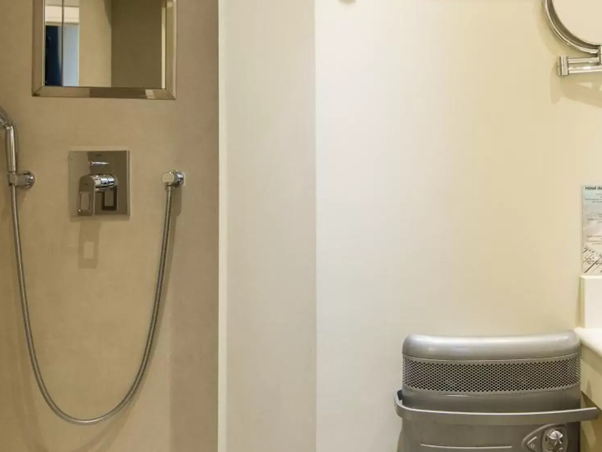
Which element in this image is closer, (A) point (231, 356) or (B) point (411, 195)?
(B) point (411, 195)

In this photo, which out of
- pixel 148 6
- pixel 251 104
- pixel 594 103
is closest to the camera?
pixel 594 103

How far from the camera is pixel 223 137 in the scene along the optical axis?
1.21m

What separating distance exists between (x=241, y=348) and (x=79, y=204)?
0.78m

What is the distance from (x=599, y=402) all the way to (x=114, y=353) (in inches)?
55.5

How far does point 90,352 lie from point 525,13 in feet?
5.26

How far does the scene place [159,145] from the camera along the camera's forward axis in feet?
5.39

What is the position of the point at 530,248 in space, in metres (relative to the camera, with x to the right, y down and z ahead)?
(0.49, 0.05, 0.98)

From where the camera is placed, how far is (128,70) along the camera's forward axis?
1.61 meters

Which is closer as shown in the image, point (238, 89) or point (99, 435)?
point (238, 89)

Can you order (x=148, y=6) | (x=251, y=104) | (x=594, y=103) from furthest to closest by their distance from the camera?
(x=148, y=6) > (x=251, y=104) > (x=594, y=103)

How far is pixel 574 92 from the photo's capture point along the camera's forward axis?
3.07ft

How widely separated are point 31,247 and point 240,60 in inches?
38.5

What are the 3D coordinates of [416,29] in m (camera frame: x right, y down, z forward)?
(0.24, -0.41, 0.95)

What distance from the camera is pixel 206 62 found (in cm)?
160

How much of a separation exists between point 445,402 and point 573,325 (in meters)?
0.33

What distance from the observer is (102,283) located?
1.71m

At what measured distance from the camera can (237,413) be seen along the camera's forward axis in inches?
49.1

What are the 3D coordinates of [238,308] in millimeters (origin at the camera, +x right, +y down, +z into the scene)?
(-131, 185, 1216)

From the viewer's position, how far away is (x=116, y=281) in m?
1.70

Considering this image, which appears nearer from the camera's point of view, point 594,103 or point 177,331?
point 594,103

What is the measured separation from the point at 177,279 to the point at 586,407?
122cm

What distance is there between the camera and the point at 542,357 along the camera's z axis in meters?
0.92
